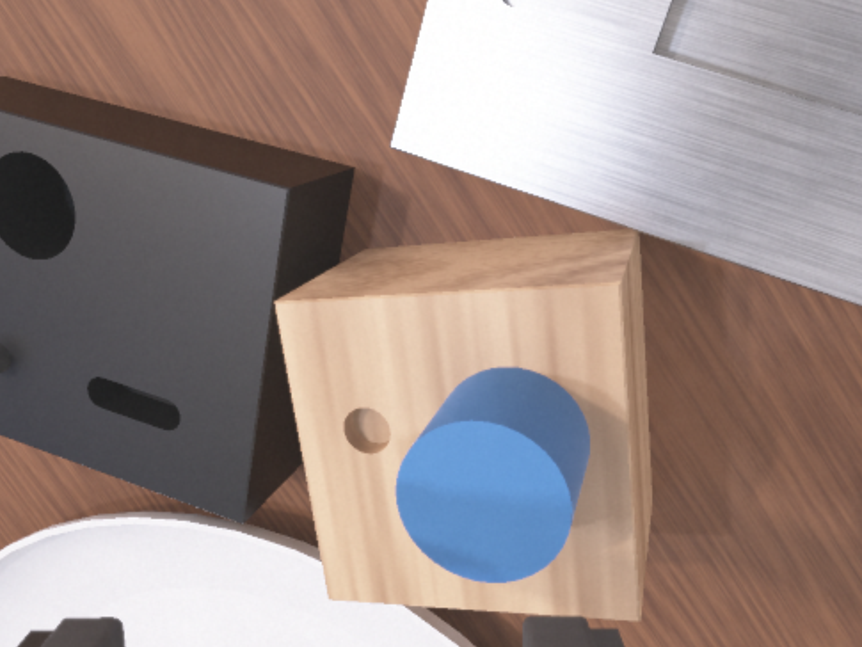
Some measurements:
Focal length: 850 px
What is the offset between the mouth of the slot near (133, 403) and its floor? 1.3 cm
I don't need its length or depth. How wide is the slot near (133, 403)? 0.9 cm
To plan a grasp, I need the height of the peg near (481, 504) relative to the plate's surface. 2.8 cm
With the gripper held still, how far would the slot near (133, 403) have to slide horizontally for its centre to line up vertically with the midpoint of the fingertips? 9.2 cm
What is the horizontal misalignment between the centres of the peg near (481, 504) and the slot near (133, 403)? 10.3 cm
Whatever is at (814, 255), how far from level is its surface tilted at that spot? 0 degrees
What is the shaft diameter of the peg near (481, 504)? 3.2 cm
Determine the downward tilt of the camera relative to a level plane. 67 degrees
